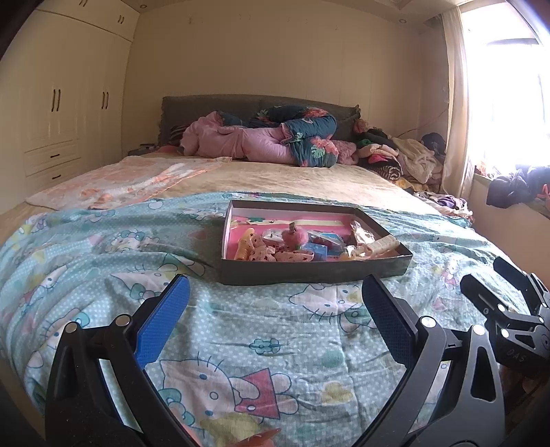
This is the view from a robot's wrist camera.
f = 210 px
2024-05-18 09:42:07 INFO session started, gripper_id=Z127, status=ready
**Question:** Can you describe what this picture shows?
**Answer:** A bedroom with a large bed covered in a cartoon-print sheet, an open box of small items on top of it, piles of clothes and bedding behind, and black and blue gripper parts in the foreground.

**Question:** Does the surface at [188, 116] fall at a range of less than 4.5 m from the camera?
**Answer:** Yes.

**Question:** Going by depth from the camera, is the surface at [417, 145] the nearer one relative to the surface at [168, 85]?
**Answer:** Yes.

**Question:** What is the distance between the camera and the surface at [360, 127]? In m, please. No need to be exact.
**Answer:** Around 1.9 m.

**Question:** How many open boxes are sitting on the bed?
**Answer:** Just one

**Question:** Where along the depth axis is the cartoon-print quilt @ [103, 268], counting from the camera? In m, please. No need to be exact.
**Answer:** Around 0.2 m.

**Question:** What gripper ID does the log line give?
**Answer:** The gripper ID in the log line is Z127.

